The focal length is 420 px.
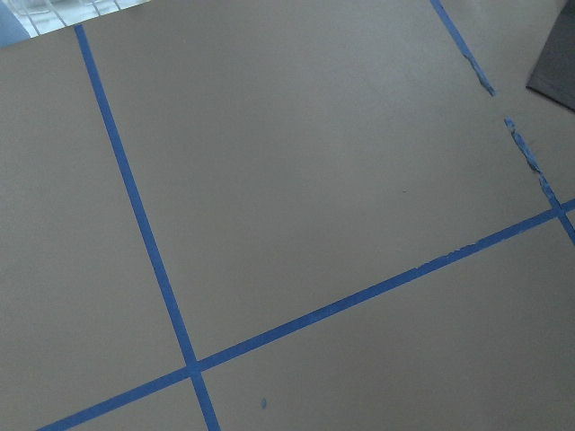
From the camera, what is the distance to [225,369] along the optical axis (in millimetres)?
387

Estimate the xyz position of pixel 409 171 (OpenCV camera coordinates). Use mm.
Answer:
(128, -50, 443)

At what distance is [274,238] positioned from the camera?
16.52 inches

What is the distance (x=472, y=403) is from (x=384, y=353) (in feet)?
0.30

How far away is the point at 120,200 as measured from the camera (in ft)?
1.39

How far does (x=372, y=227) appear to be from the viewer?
1.397 feet

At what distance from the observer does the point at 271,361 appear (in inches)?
15.35

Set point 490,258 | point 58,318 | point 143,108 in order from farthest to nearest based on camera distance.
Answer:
point 143,108, point 490,258, point 58,318

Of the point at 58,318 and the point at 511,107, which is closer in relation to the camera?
the point at 58,318

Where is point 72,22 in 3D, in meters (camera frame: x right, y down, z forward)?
(-0.264, -0.240, 0.510)

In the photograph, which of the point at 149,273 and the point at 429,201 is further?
the point at 429,201

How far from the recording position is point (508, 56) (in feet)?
1.59

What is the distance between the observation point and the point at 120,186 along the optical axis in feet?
1.40

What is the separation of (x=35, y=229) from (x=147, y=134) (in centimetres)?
14.6

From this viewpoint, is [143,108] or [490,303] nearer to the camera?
[490,303]

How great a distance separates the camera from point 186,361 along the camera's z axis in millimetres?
387

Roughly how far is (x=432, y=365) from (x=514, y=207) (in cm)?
18.5

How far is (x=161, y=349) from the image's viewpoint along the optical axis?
38.9 centimetres

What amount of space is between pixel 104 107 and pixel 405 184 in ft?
1.09

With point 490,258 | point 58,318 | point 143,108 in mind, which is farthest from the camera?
point 143,108

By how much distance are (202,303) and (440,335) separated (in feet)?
0.76

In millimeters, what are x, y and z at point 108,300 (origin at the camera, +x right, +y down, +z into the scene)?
(-171, 79, 398)

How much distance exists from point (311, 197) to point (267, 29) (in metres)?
0.21
